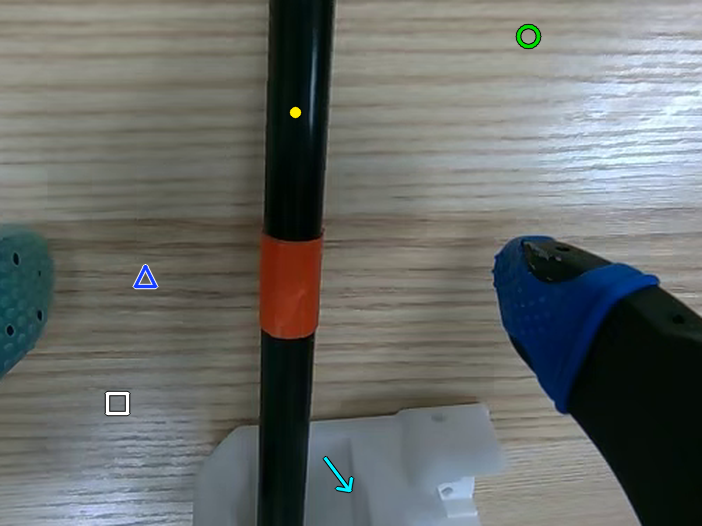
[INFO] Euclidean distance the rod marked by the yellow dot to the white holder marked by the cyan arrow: 0.111 meters
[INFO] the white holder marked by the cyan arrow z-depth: 0.159 meters
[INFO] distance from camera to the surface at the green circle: 0.125 meters
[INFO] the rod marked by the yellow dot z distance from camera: 0.099 meters
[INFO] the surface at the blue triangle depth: 0.139 meters
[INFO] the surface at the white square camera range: 0.157 meters
